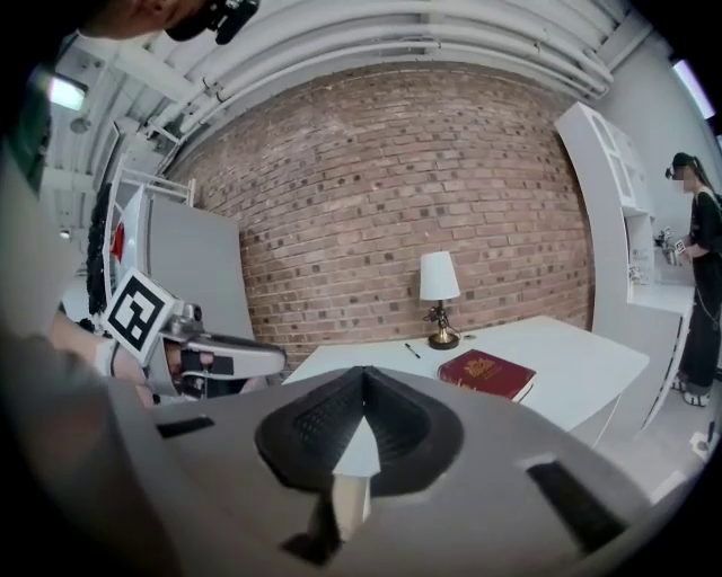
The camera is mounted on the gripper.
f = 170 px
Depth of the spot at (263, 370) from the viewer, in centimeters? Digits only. 14.6
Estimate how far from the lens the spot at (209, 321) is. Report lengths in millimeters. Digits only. 580
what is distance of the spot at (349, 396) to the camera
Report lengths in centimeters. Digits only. 8.6
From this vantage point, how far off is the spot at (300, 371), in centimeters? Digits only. 61.6
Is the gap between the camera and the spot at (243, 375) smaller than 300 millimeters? Yes.
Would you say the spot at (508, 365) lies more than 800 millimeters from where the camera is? No.
